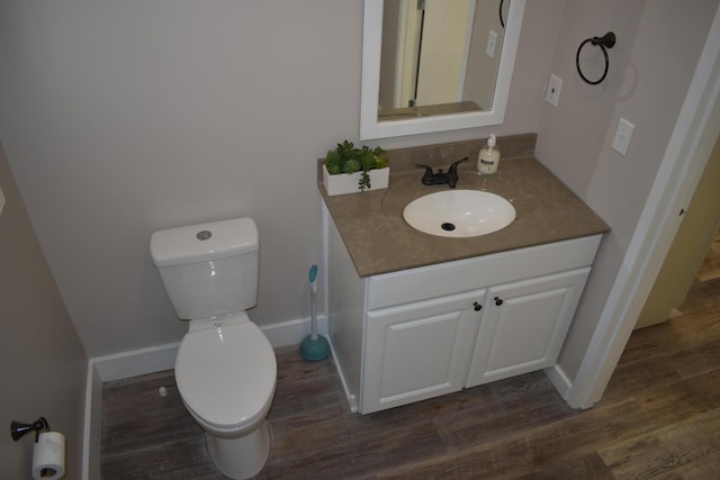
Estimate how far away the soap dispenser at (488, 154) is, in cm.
225.0
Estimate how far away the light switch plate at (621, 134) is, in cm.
188.0
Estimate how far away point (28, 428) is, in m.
1.39
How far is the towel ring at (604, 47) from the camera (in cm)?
188.9
